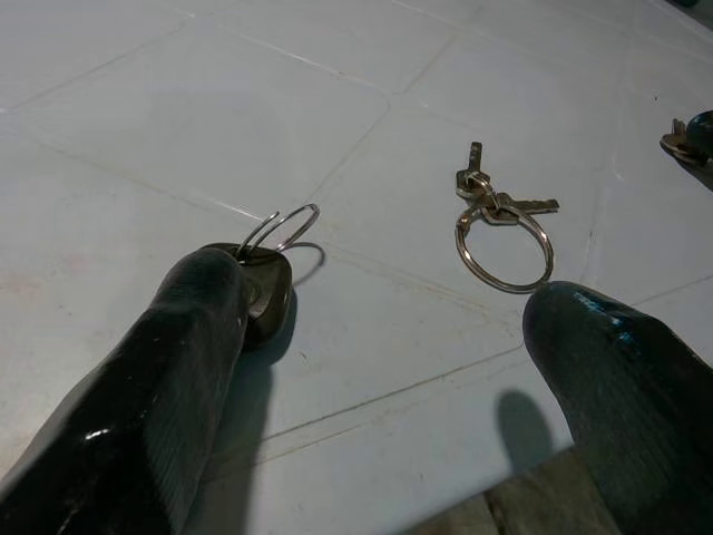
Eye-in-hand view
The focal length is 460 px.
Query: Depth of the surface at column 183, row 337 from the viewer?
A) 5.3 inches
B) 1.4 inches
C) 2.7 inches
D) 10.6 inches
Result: C
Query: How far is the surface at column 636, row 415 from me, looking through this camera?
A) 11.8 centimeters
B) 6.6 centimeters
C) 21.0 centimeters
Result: B
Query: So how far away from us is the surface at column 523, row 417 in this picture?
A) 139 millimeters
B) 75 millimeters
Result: A
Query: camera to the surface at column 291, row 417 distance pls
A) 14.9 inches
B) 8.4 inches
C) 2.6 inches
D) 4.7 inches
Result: D
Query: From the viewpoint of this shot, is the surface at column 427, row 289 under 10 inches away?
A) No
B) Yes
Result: B
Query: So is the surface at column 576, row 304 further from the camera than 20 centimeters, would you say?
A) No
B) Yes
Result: A
